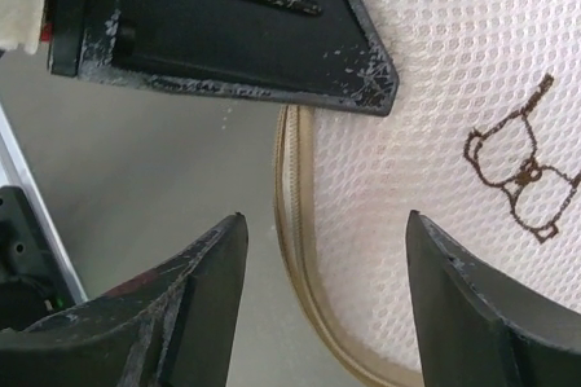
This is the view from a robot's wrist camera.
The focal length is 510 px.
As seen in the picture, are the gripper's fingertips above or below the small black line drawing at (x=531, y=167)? below
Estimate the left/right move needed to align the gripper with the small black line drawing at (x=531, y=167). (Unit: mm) 65 millimetres to the right
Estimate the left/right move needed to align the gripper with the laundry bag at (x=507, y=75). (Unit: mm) 53 millimetres to the right
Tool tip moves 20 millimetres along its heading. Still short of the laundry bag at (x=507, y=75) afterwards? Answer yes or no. yes
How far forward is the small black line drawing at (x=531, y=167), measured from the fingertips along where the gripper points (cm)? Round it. around 2 centimetres
